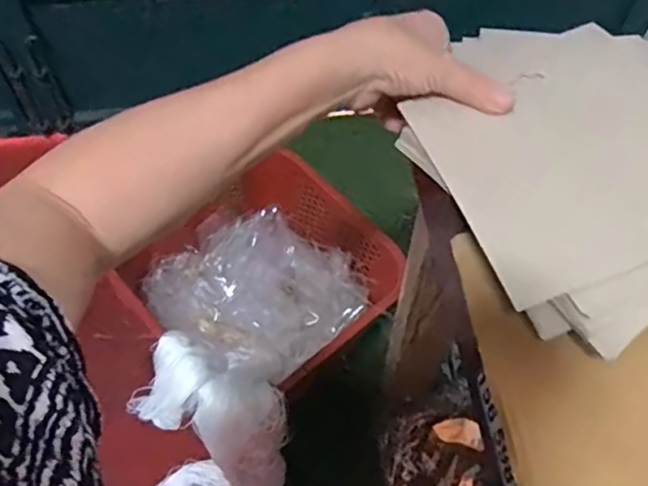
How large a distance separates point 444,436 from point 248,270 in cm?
48.0

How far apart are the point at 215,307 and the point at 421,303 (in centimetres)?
43.2

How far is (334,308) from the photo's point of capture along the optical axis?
1.077 metres

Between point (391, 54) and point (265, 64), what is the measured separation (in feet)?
0.269

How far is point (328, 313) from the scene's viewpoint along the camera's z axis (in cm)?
107.5

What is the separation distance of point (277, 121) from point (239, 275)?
74.2cm

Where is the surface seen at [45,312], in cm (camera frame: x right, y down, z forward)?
(-12.0, 3.0, 26.4)

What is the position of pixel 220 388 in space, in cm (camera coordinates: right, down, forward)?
(-14.6, 20.5, 86.2)

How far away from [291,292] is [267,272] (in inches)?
2.26

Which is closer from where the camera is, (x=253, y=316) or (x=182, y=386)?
(x=182, y=386)

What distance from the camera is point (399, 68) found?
0.397 meters

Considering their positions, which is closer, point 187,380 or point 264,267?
point 187,380

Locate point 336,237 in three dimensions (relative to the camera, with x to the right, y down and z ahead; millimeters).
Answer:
(23, -10, 1126)

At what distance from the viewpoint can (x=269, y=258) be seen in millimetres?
1124

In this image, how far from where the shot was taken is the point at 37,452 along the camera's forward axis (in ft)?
0.712

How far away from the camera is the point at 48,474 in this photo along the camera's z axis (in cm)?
21.5

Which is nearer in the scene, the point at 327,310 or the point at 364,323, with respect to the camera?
the point at 364,323

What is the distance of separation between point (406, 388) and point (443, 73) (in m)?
0.873

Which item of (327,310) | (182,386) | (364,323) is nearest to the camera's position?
(182,386)

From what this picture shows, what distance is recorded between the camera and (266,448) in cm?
88.7

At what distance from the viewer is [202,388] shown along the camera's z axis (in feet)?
2.830

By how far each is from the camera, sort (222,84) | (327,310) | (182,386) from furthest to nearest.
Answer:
1. (327,310)
2. (182,386)
3. (222,84)

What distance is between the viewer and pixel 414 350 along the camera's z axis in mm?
1172
